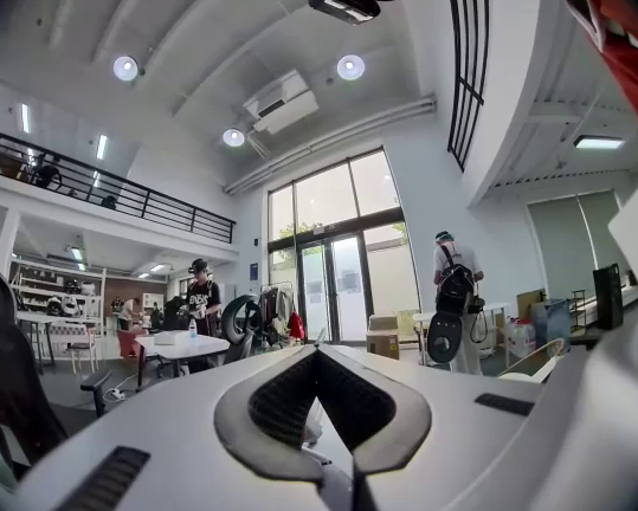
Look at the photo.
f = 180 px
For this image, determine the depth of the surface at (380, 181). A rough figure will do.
3.9 metres
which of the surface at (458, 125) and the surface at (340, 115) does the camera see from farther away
the surface at (340, 115)
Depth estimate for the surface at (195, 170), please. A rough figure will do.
4.3 metres
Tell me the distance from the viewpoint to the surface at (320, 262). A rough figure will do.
4.4 metres
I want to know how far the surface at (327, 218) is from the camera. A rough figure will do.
4.4 metres
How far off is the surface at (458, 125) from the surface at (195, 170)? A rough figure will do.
6.4 metres
